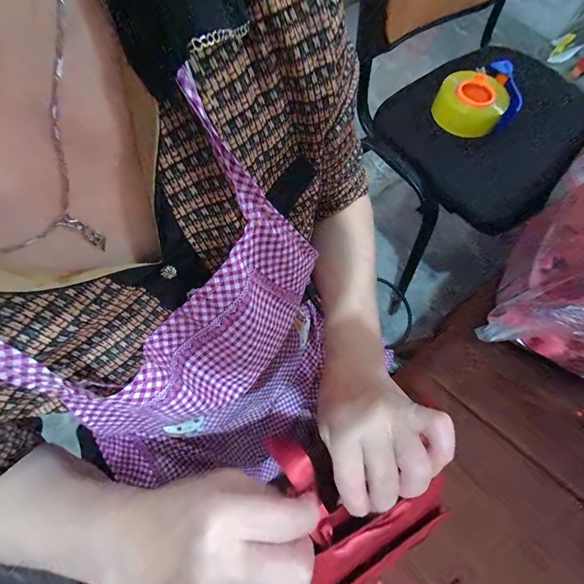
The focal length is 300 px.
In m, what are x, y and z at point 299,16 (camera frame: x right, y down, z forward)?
(0.004, -0.145, 0.158)

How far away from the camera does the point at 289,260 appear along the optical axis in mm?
240

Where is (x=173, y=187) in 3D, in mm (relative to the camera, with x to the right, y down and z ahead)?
(-67, -59, 170)

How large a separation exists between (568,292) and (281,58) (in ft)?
1.03

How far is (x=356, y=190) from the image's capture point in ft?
1.03

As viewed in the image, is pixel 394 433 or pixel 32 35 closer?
pixel 32 35

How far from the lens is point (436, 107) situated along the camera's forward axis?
2.062 ft

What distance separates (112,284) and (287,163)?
143 mm

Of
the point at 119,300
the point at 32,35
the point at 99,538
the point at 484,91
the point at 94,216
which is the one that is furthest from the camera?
the point at 484,91

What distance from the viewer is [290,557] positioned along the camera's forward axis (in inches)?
6.38

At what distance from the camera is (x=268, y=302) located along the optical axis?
0.816ft

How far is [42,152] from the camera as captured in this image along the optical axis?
0.408 ft

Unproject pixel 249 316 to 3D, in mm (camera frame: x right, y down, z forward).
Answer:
(-32, 18, 225)

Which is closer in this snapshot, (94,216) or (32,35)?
(32,35)

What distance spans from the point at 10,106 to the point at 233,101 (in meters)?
0.10

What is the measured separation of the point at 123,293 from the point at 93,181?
6.5 cm

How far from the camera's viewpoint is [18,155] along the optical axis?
0.12 m

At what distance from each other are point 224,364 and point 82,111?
18.3cm

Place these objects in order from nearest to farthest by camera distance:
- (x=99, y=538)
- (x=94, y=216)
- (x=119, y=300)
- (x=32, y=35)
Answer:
(x=32, y=35)
(x=94, y=216)
(x=119, y=300)
(x=99, y=538)

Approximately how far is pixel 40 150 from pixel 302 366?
1.145 feet

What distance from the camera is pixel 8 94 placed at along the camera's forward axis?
111 millimetres

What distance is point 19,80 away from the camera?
0.11 m

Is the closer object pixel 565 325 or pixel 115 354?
pixel 115 354
